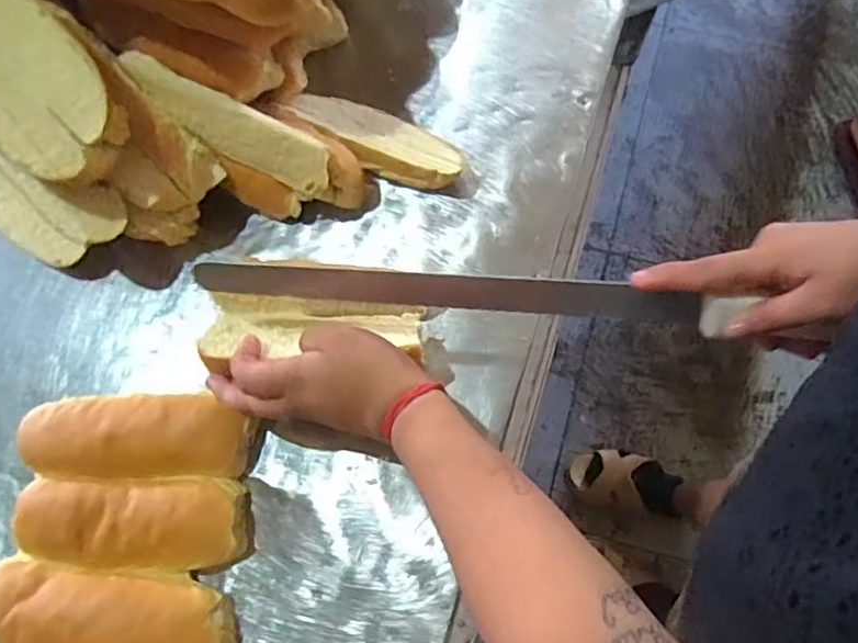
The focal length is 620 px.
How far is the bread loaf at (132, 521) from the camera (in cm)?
41.1
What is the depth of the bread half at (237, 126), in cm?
43.3
